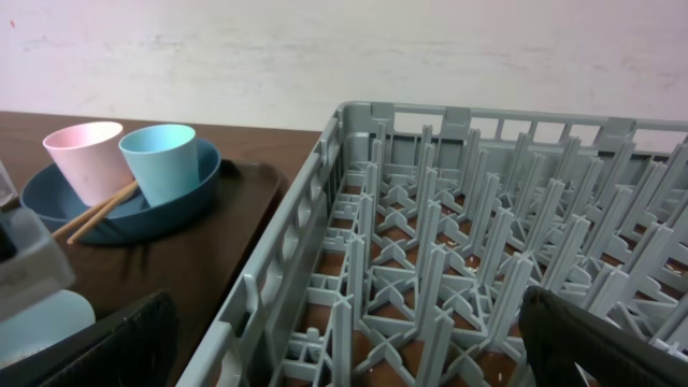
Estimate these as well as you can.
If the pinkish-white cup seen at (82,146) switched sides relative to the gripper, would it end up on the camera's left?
No.
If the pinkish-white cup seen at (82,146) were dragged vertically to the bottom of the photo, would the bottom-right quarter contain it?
No.
